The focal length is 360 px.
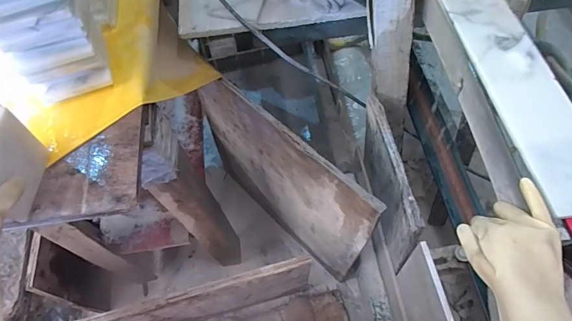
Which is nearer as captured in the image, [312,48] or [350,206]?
[350,206]

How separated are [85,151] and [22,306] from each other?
958mm

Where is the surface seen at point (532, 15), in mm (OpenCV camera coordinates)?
(913, -540, 1356)

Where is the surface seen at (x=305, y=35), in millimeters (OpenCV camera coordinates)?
(45, -302, 873)

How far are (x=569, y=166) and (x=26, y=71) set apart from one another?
27.85 inches

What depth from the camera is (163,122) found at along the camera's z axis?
0.589 m

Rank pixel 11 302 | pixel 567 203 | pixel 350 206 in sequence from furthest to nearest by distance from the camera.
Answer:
1. pixel 11 302
2. pixel 350 206
3. pixel 567 203

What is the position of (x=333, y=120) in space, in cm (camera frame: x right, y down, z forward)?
(16.1, -13.5, 122.6)

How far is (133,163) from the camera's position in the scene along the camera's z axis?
48.6 centimetres

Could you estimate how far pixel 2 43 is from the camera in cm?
43.8

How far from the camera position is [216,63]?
5.174 feet

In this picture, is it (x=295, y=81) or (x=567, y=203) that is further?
(x=295, y=81)

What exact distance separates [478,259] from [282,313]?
77.0cm

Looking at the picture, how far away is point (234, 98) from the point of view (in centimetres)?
77.7

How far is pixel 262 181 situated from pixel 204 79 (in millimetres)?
412

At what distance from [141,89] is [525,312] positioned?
0.546 metres

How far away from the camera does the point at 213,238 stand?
93.7 cm

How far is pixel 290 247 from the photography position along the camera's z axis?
1219 mm

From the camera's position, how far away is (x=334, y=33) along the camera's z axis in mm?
893

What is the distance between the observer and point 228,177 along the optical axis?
137.2 centimetres

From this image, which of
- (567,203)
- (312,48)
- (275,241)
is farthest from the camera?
(312,48)

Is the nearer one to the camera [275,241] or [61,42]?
[61,42]

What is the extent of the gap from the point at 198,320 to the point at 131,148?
0.770 meters
